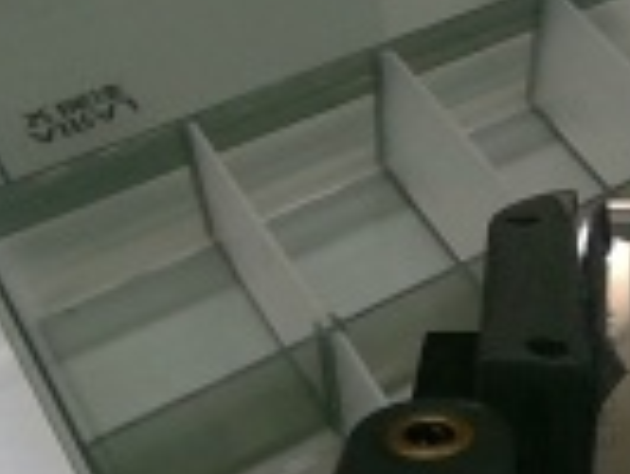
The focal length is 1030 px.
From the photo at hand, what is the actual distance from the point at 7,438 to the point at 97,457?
54 mm

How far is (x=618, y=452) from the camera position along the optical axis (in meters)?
0.09

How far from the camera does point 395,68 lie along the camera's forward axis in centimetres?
24.6

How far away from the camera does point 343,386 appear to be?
0.21m

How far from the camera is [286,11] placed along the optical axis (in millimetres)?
313

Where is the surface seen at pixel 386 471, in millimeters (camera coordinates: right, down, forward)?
(5, 16, 71)

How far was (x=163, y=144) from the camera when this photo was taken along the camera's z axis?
0.24m

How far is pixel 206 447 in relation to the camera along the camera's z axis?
0.21 meters

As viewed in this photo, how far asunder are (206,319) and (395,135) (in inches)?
2.53

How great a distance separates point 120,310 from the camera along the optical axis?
258 mm

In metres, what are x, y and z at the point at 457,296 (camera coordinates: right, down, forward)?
(0.030, 0.012, 0.217)

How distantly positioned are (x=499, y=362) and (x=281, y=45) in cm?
23.4

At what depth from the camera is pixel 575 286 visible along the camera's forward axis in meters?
0.09

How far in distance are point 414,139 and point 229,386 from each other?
0.273 ft

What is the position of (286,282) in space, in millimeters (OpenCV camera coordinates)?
(-5, 9, 217)

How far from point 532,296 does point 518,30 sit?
0.633 ft

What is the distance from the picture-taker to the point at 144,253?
0.869ft
